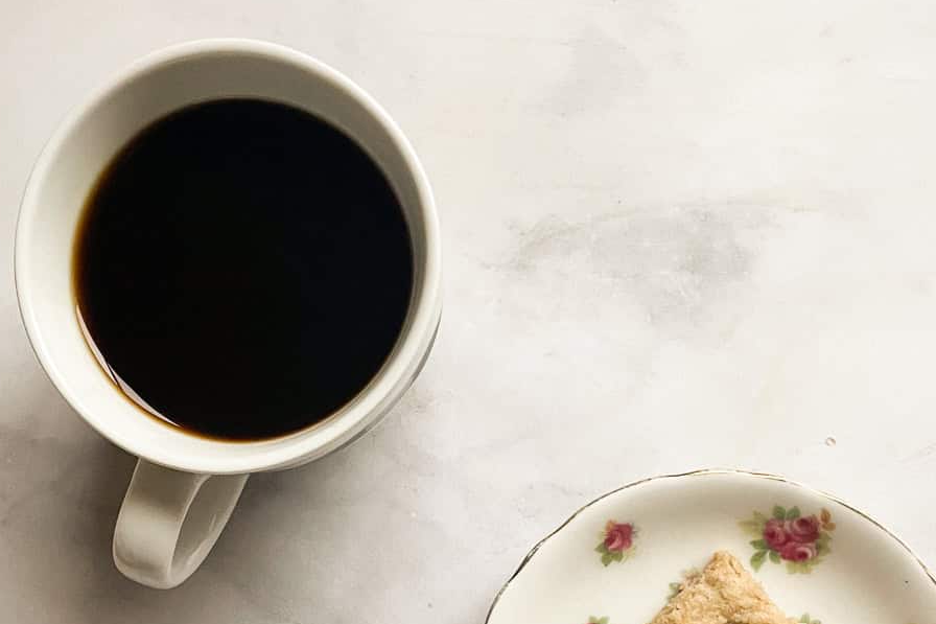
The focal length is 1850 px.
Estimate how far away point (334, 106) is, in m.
0.42
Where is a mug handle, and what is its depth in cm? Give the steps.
Pixel: (171, 522)
Endpoints: (122, 572), (239, 472)
Span in the image = √((239 − 122)² + (572 − 472)²) = 154 px
Physical span ≈ 3.4 cm
Depth = focal length × physical span / span in the image = 1850 × 3.4 / 154 = 40.8 cm
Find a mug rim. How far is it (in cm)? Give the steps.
Pixel: (221, 447)
Endpoints: (155, 50), (295, 464)
Span in the image = √((295 − 155)² + (464 − 50)²) = 437 px
Physical span ≈ 9.6 cm
Depth = focal length × physical span / span in the image = 1850 × 9.6 / 437 = 40.6 cm
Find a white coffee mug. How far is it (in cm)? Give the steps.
Pixel: (61, 346)
Endpoints: (161, 586), (236, 40)
Span in the image = √((236 − 161)² + (586 − 40)²) = 551 px
Physical span ≈ 12.3 cm
Depth = focal length × physical span / span in the image = 1850 × 12.3 / 551 = 41.3 cm
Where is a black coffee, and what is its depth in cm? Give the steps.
Pixel: (241, 268)
Endpoints: (197, 107), (288, 431)
Span in the image = √((288 − 197)² + (431 − 107)²) = 337 px
Physical span ≈ 7.8 cm
Depth = focal length × physical span / span in the image = 1850 × 7.8 / 337 = 42.8 cm
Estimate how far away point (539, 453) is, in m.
0.48
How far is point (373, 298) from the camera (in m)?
0.43
